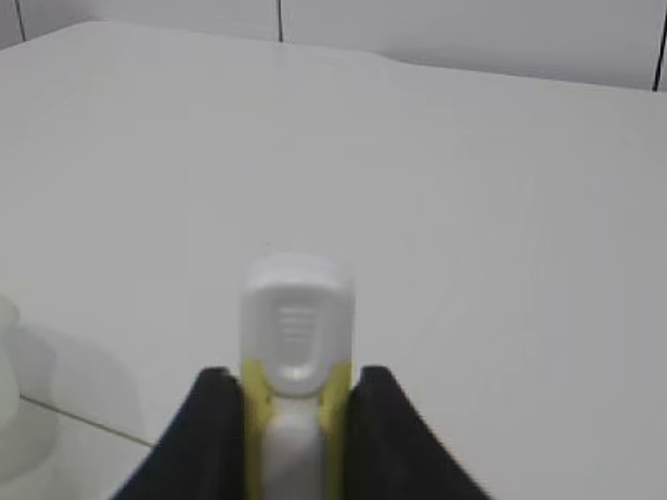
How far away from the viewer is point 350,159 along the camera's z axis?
0.649 m

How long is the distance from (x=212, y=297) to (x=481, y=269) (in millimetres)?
163

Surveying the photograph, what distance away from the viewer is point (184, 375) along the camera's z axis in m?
0.414

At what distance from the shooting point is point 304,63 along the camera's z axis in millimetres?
876

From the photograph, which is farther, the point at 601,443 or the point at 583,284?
the point at 583,284

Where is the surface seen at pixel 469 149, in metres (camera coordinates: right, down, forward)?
(0.110, -0.082, 0.659)

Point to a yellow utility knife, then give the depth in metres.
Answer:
[294, 352], 0.111 metres

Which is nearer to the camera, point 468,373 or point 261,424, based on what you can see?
point 261,424

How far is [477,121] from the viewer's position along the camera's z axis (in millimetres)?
713

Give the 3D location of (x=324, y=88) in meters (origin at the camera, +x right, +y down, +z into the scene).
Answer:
(-0.009, -0.162, 0.804)

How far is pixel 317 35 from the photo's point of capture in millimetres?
921

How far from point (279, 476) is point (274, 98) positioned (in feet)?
2.263

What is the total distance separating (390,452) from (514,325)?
366 millimetres

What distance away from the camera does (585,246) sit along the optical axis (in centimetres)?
51.9

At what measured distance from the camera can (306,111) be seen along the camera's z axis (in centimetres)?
74.5

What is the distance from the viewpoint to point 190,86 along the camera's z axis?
81.5 centimetres

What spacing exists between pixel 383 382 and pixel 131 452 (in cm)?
28.3

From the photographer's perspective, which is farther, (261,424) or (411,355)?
(411,355)
